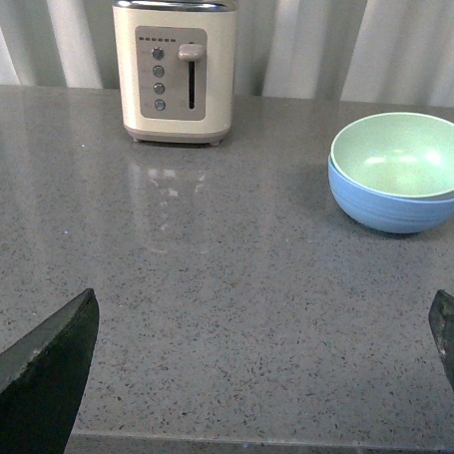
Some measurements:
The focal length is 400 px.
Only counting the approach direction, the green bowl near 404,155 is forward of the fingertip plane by 33.5 cm.
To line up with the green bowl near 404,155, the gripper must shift right.
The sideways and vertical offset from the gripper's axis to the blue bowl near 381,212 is 13.2 cm to the right and 10.1 cm down.
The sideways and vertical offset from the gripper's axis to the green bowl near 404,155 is 19.1 cm to the right and 8.6 cm down.
